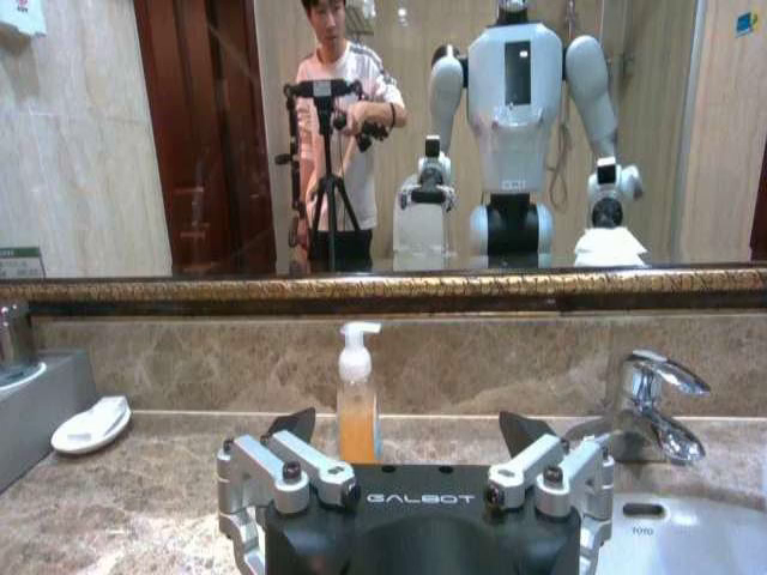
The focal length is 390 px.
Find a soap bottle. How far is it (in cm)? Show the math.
Pixel: (357, 401)
Opposite edges: (338, 392), (375, 393)
Size in the image = √((375 − 338)² + (393 − 392)²) = 37 px
Physical size ≈ 4.7 cm
Depth = focal length × physical size / size in the image = 390 × 4.7 / 37 = 49.5 cm
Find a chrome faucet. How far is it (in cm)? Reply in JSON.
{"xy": [642, 434], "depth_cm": 45.9}
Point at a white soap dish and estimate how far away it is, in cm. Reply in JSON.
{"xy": [94, 428], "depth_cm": 57.5}
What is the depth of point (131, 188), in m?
1.08
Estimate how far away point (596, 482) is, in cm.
14.0
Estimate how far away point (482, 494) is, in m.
0.12
